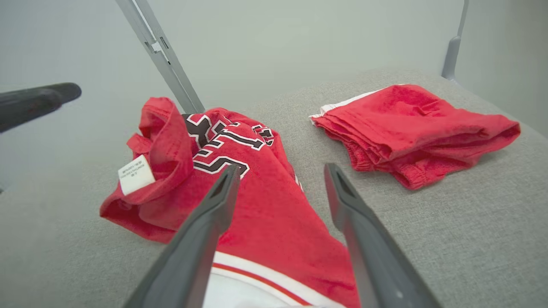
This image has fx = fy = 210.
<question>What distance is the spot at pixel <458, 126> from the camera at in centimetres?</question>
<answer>18.4 centimeters</answer>
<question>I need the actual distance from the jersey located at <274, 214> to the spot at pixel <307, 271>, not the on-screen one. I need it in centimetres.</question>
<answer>4.9 centimeters</answer>
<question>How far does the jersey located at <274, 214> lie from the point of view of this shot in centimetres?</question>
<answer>17.5 centimeters</answer>
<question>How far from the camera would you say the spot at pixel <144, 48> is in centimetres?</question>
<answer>64.9 centimeters</answer>
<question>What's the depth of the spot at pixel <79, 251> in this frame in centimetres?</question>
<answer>25.6 centimeters</answer>
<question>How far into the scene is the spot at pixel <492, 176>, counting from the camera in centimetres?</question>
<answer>19.7 centimeters</answer>
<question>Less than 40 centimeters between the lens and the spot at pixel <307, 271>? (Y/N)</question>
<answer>Y</answer>
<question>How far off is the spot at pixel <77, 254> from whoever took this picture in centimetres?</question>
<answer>25.4 centimeters</answer>
